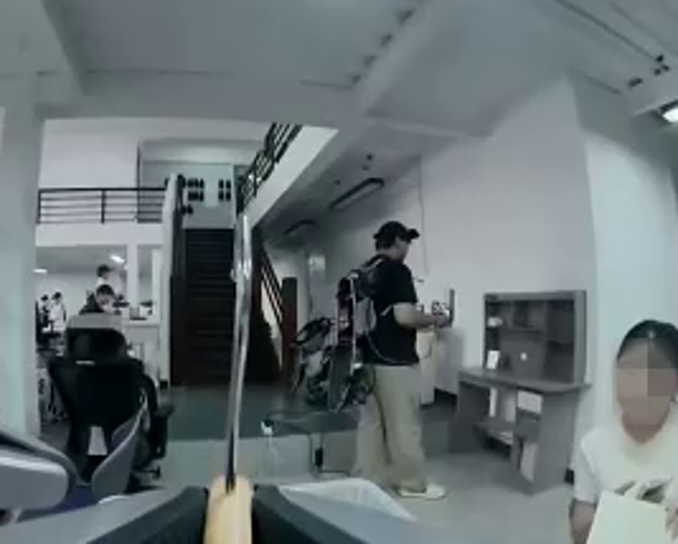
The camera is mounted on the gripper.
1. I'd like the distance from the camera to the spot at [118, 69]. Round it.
7 ft.
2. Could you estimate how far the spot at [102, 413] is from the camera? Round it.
5 ft.
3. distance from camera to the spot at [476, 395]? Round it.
10 ft.
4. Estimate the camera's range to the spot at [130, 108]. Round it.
8 ft.
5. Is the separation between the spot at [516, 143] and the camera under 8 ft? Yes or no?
No.
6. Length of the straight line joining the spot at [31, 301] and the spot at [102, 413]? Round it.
4 ft.
